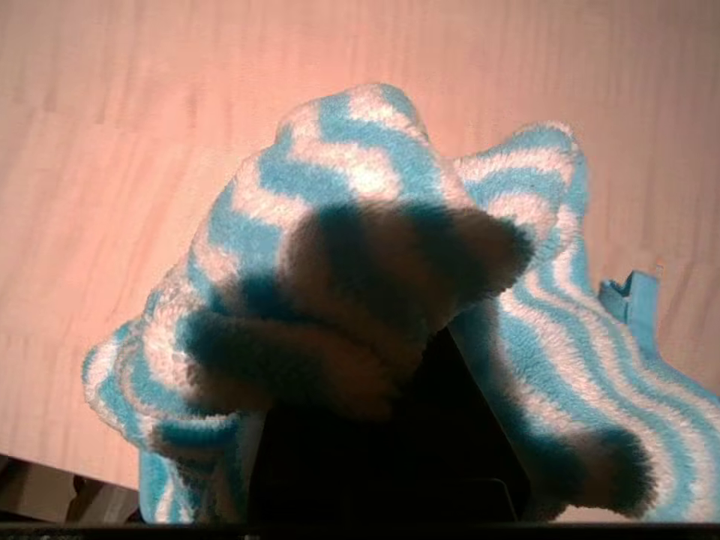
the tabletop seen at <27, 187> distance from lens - 25.3 centimeters.
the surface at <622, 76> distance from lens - 28.6 centimeters.
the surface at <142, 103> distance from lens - 26.5 centimeters.
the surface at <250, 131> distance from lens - 27.2 centimeters.
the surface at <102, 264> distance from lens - 26.2 centimeters.
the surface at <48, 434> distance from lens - 25.4 centimeters.
